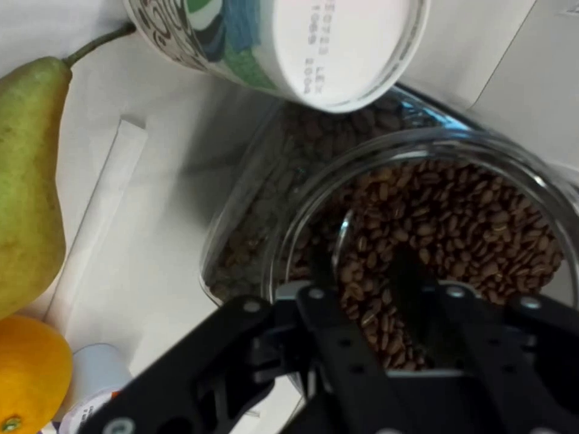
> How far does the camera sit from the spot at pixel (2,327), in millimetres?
215 mm
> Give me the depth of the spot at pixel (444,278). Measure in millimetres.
255 mm
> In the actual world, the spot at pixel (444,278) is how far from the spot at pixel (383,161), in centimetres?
12.0 cm
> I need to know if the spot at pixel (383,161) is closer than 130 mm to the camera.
no
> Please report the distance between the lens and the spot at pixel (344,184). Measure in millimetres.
170 mm
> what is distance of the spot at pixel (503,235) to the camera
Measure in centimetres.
25.3 cm
